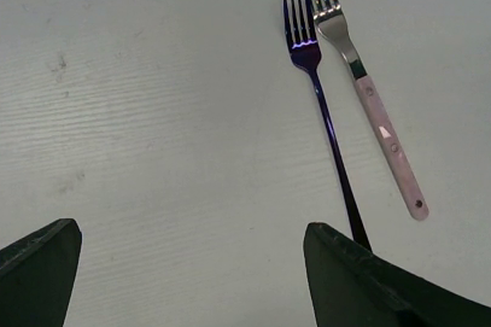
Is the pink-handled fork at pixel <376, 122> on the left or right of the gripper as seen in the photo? right
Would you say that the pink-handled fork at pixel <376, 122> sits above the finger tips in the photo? yes
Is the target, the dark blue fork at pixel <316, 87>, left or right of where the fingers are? right
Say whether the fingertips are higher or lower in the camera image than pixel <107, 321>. higher
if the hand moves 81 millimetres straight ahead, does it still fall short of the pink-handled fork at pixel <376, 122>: yes
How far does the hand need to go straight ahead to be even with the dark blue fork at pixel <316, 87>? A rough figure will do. about 194 millimetres
